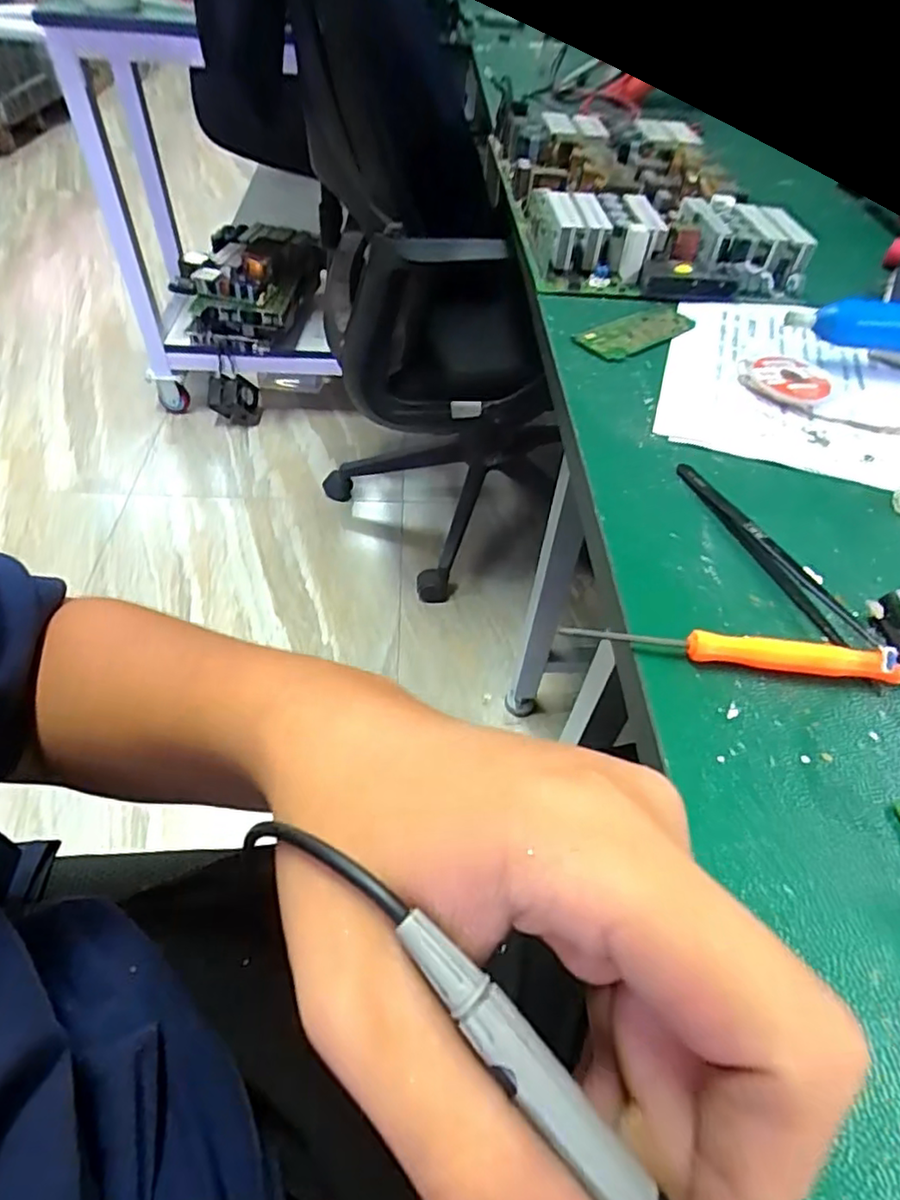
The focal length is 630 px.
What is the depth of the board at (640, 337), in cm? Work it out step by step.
Edge pixels: (586, 352), (686, 316)
Real size parallel to the image plane ≈ 6.8 cm
Size in the image = √((686 − 586)² + (352 − 316)²) = 106 px
Depth = focal length × real size / size in the image = 630 × 6.8 / 106 = 40.4 cm
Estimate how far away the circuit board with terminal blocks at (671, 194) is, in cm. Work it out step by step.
Edge pixels: (513, 198), (814, 237)
Real size parallel to the image plane ≈ 25.8 cm
Size in the image = √((814 − 513)² + (237 − 198)²) = 304 px
Depth = focal length × real size / size in the image = 630 × 25.8 / 304 = 53.5 cm
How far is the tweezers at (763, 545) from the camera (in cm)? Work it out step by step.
Edge pixels: (686, 464), (870, 646)
Real size parallel to the image plane ≈ 11.4 cm
Size in the image = √((870 − 686)² + (646 − 464)²) = 259 px
Depth = focal length × real size / size in the image = 630 × 11.4 / 259 = 27.7 cm
